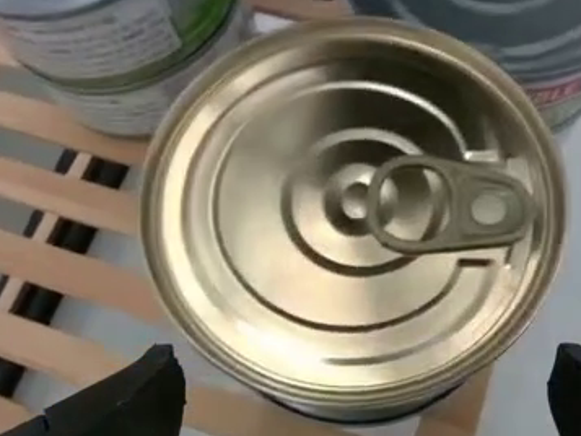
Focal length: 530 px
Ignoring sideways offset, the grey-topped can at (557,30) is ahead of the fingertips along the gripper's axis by 4.9 centimetres.
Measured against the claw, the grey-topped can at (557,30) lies right.
